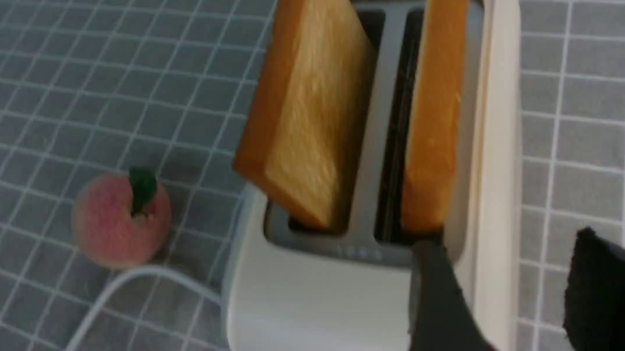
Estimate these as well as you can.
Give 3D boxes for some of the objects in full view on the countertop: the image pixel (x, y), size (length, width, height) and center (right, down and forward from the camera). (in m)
pink toy fruit: [119, 221], [0.080, 0.049, 0.068], [-0.150, 0.038, 0.436] m

